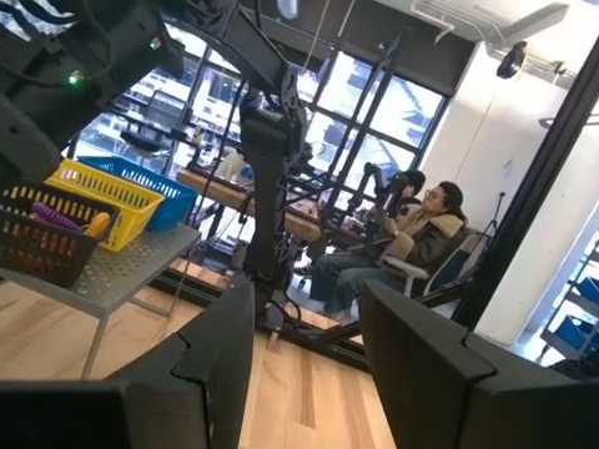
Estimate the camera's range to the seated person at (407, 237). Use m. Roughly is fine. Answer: I'd say 2.49 m.
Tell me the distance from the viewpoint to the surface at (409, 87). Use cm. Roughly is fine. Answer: Its depth is about 430 cm.
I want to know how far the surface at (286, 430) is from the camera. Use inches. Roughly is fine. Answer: Maybe 20 in.
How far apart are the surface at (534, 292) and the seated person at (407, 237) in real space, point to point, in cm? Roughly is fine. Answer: Around 223 cm.
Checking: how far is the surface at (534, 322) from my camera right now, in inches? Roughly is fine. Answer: 157 in.
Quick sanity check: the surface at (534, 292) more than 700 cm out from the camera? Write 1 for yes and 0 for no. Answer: 0
